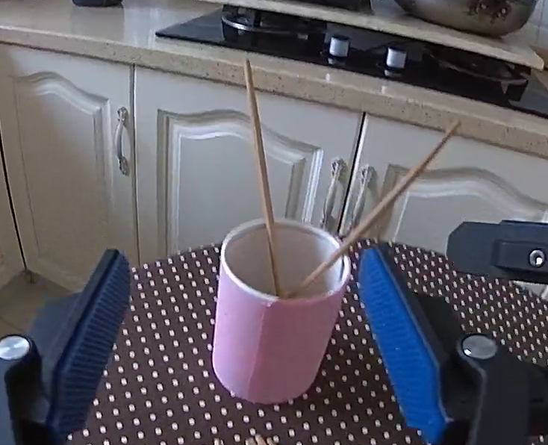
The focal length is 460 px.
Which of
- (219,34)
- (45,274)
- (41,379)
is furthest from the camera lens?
(45,274)

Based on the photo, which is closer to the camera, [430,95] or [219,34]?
[430,95]

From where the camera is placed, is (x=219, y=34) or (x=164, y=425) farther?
(x=219, y=34)

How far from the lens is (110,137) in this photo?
0.845 metres

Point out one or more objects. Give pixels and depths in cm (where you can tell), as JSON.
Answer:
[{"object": "stove", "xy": [359, 59], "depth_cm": 76.6}, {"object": "round brown dotted table", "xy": [501, 335]}, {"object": "pink cup", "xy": [273, 331], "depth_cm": 27.2}]

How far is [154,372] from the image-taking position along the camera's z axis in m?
0.333

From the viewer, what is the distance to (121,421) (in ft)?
0.956

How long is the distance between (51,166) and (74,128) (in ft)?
0.458

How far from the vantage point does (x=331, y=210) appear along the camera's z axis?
2.542 feet

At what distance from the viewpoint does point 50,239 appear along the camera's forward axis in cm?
107.8

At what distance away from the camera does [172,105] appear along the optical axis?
76.6 cm

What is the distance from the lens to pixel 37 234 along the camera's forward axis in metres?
1.085

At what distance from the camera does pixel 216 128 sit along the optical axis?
2.513 feet

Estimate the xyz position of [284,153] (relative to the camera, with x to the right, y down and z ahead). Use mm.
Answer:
(17, -113, 748)

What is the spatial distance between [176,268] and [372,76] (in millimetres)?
465

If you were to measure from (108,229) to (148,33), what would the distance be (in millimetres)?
442

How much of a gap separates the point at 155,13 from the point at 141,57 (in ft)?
0.989

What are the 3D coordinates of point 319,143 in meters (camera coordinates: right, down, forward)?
(0.074, -0.125, 0.724)
